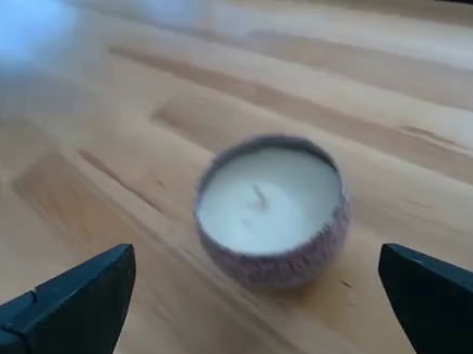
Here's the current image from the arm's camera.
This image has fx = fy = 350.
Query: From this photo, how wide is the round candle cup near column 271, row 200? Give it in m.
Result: Approx. 0.058 meters
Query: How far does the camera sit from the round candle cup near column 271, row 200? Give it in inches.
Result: Approx. 5.6 inches
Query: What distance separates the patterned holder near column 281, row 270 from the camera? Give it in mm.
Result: Approx. 128 millimeters
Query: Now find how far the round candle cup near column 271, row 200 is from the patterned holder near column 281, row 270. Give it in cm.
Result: Approx. 2.8 centimeters
